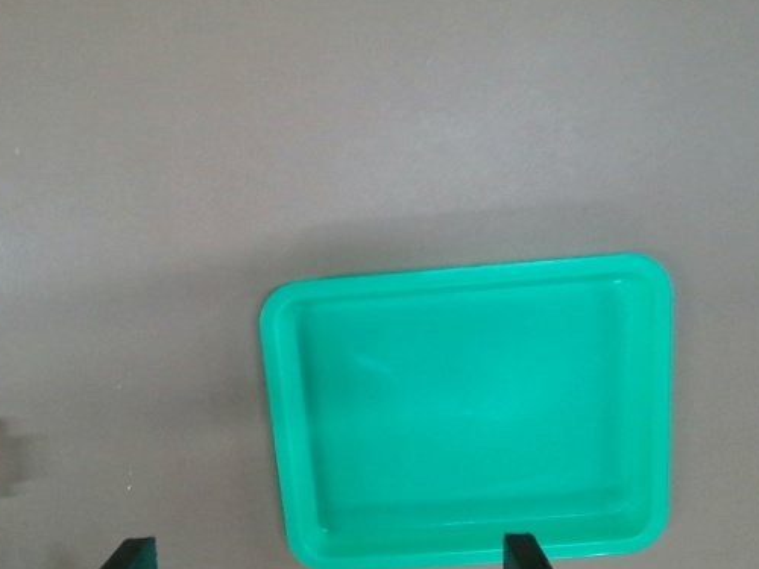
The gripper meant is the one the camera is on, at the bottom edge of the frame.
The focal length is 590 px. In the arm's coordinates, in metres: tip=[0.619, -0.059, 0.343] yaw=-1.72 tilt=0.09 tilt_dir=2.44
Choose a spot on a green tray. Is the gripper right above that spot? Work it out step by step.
Green tray: pixel (474, 404)
Spot straight below the gripper: (372, 322)
Offset right in the picture ≈ 0.088 m
Offset up in the picture ≈ -0.074 m
Picture right, in the arm's axes = (cos(yaw), sin(yaw)) = (cos(-1.72), sin(-1.72)) = (-0.149, -0.989)
Picture up, in the arm's axes = (-sin(yaw), cos(yaw)) = (0.989, -0.149)
Move = offset right * picture right + offset up * picture up = 0.088 * (-0.149, -0.989) + (-0.074) * (0.989, -0.149) = (-0.086, -0.076) m
Target = tip + move = (0.619, -0.059) + (-0.086, -0.076) = (0.533, -0.135) m
Distance to move = sqrt((-0.086)^2 + (-0.076)^2) = 0.115 m
Lined up (within 0.02 m)? 0.115 >= 0.02, so no
